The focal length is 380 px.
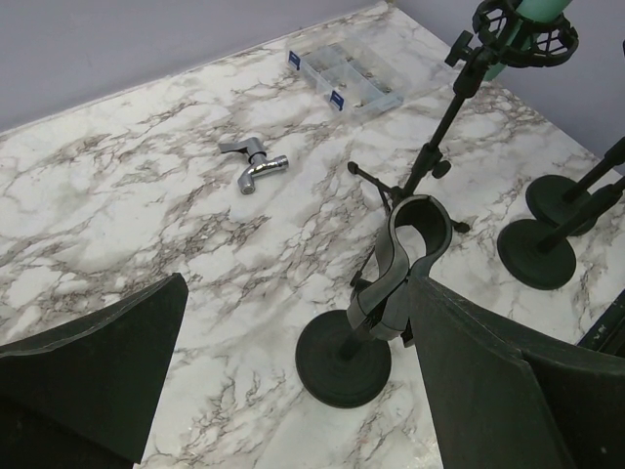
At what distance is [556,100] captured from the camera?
28.17 inches

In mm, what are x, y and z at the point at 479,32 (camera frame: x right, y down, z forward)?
(147, -184, 338)

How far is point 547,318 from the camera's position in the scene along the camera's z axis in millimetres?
499

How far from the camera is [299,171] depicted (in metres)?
0.57

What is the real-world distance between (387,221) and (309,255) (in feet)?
0.84

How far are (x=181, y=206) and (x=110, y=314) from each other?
43.8 centimetres

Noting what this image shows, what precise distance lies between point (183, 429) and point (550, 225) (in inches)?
22.17

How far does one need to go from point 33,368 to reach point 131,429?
1.80 inches

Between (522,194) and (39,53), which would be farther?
(522,194)

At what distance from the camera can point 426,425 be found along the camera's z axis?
415 mm

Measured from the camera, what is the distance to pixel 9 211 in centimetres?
48.3

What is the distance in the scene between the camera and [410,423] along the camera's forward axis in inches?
16.28

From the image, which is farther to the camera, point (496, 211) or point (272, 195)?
point (496, 211)

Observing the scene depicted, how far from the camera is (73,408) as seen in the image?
7.9cm

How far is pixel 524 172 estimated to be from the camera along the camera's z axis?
2.068 feet

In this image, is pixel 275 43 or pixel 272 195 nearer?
pixel 272 195

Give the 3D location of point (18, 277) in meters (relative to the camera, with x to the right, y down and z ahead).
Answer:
(-0.347, 0.045, 0.442)

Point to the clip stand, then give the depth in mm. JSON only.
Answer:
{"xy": [395, 270], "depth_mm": 237}
